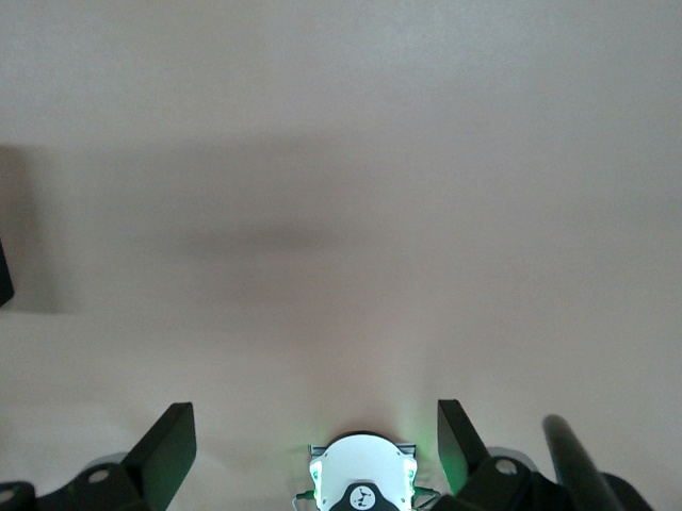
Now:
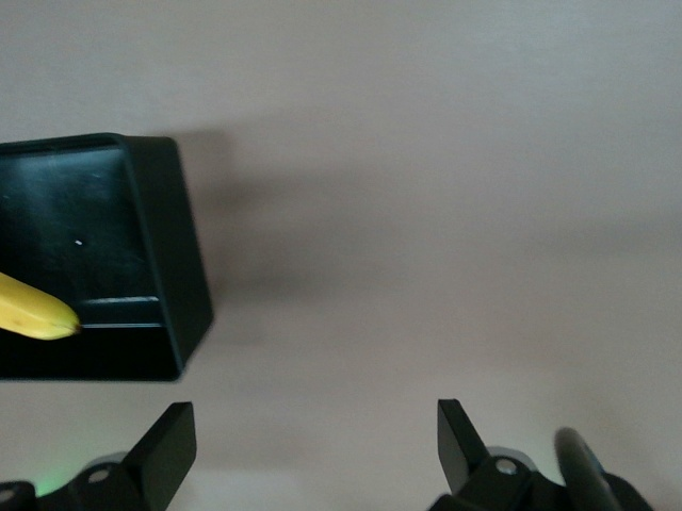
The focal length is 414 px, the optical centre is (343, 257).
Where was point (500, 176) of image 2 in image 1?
[220, 175]
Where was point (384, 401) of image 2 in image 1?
[162, 341]
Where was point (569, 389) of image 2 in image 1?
[292, 333]
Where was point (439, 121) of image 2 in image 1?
[172, 132]
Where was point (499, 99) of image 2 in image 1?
[212, 119]
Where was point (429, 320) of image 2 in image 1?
[186, 279]
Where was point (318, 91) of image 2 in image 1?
[79, 101]
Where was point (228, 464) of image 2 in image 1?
[45, 394]
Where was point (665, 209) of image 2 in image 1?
[334, 205]
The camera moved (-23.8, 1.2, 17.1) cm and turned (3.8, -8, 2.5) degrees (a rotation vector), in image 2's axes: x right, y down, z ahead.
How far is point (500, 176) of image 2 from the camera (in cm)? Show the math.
Same point in image 1: (220, 175)
Lens distortion: small
Corrected for the turn = (220, 175) rotated by (-3.8, 8, -2.5) degrees = (279, 209)
Disparity in x = 279 - 500 = -221 px
Pixels from centre = 279 - 343 = -64 px
Depth = (focal length * move right - pixels from centre * move ahead) / disparity = (414 * (-23.8) - (-64) * 17.1) / (-221) = (-9853.2 - (-1094.4)) / (-221) = -8758.8 / (-221) = 39.6 cm
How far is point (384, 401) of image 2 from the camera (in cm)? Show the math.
Same point in image 1: (162, 341)
Lens distortion: small
Corrected for the turn = (162, 341) rotated by (-3.8, 8, -2.5) degrees = (229, 372)
Disparity in x = 229 - 384 = -155 px
Pixels from centre = 229 - 343 = -114 px
Depth = (focal length * move right - pixels from centre * move ahead) / disparity = (414 * (-23.8) - (-114) * 17.1) / (-155) = (-9853.2 - (-1949.4)) / (-155) = -7903.8 / (-155) = 51.0 cm
